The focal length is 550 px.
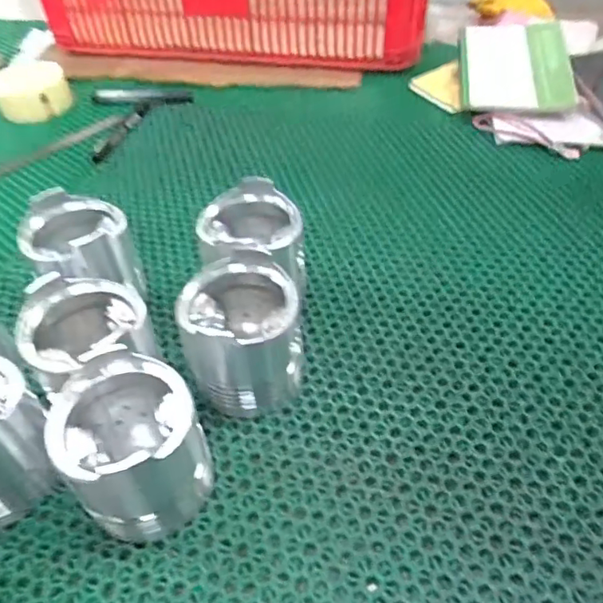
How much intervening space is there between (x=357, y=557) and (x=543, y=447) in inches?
6.14

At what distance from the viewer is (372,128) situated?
72.5 centimetres

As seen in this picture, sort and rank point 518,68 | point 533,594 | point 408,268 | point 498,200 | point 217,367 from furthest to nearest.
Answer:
point 518,68 → point 498,200 → point 408,268 → point 217,367 → point 533,594

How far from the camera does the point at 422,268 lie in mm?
525

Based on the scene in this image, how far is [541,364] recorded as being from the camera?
17.32 inches

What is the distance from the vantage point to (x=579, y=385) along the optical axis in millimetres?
426

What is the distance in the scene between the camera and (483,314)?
48.2 cm

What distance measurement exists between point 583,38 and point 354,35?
307 mm

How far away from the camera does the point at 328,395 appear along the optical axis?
0.43 meters

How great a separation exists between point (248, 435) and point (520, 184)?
0.42m

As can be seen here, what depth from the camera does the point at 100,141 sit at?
700mm

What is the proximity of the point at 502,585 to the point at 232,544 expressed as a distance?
6.59 inches

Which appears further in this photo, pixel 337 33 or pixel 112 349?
pixel 337 33

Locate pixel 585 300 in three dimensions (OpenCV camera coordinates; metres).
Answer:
(0.252, -0.001, 0.487)

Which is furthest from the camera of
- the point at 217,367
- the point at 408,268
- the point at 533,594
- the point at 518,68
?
the point at 518,68

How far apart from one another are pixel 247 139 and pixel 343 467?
1.518ft

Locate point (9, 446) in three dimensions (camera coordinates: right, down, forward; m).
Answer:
(-0.184, 0.091, 0.346)

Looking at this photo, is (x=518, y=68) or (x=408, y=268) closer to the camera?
(x=408, y=268)

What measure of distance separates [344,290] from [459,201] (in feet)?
0.60

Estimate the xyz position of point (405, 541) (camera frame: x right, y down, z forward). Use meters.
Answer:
(0.066, 0.153, 0.349)

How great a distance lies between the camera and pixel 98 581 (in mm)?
338

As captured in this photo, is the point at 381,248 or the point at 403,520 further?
the point at 381,248

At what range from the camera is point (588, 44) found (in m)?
0.73
